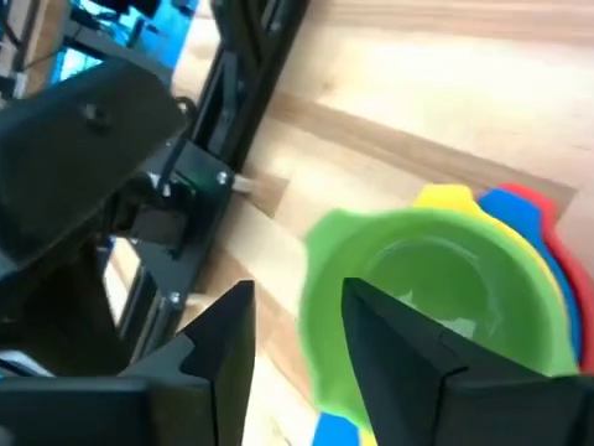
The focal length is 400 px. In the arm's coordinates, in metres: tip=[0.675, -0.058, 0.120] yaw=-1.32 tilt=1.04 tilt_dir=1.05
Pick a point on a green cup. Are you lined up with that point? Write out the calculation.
Green cup: pixel (430, 254)
Going straight down, the gripper lands at: (295, 297)
Error right in the image ≈ 0.014 m
Error up in the image ≈ 0.016 m
Image right, in the arm's axes = (cos(yaw), sin(yaw)) = (cos(-1.32), sin(-1.32)) = (0.248, -0.969)
Image up, in the arm's axes = (-sin(yaw), cos(yaw)) = (0.969, 0.248)
Move = error right × image right + error up × image up = 0.014 × (0.248, -0.969) + 0.016 × (0.969, 0.248) = (0.019, -0.010) m
New position = tip + move = (0.675, -0.058) + (0.019, -0.010) = (0.694, -0.068) m
Distance to move = √(0.019² + (-0.010)²) = 0.021 m
Lined up (within 0.02 m)? 0.021 ≥ 0.02, so no
